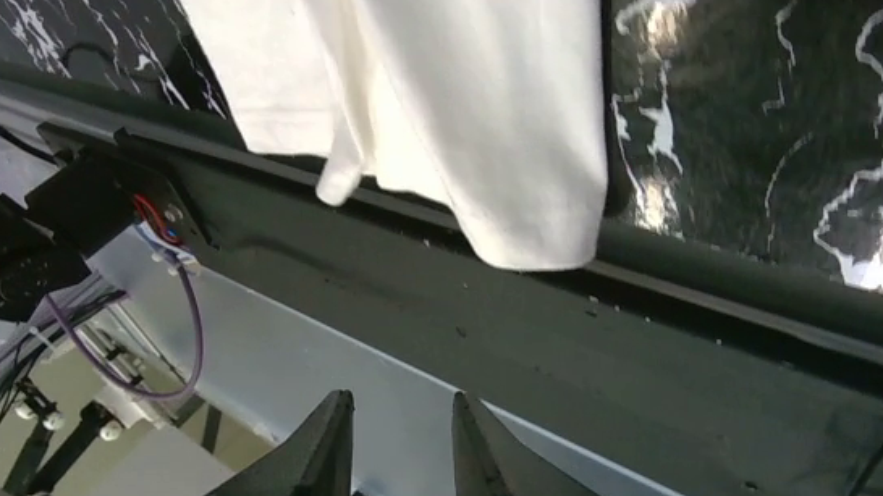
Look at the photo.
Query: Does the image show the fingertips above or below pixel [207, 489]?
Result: In the image, the fingertips are above pixel [207, 489].
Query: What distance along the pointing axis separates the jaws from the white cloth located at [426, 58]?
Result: Something like 10.7cm.
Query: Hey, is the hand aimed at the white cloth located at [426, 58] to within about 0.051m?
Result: Yes.
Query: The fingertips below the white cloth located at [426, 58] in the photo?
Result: Yes.
